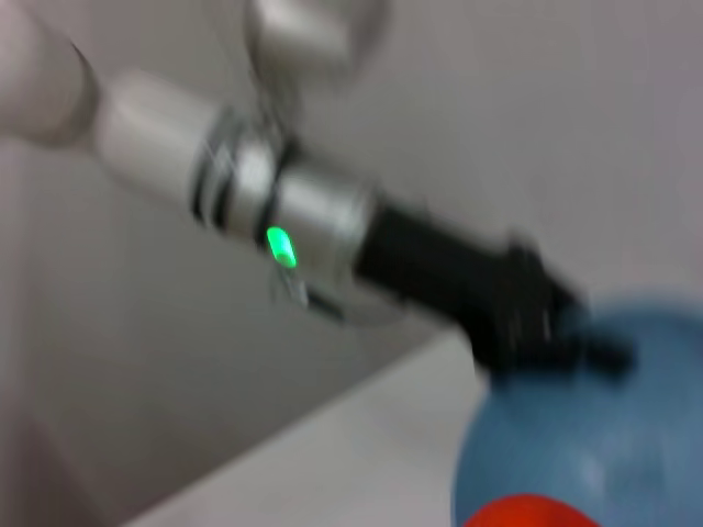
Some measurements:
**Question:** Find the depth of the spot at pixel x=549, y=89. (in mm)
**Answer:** Around 604 mm.

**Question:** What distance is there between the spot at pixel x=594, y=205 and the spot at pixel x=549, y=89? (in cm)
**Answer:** Around 11.7 cm.

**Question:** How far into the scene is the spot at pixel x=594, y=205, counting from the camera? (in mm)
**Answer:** The depth is 630 mm.

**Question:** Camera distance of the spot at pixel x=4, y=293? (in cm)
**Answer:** The depth is 127.7 cm.

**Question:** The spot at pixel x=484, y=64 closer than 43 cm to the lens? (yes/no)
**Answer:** no

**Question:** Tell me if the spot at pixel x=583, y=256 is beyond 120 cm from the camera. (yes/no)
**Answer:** no

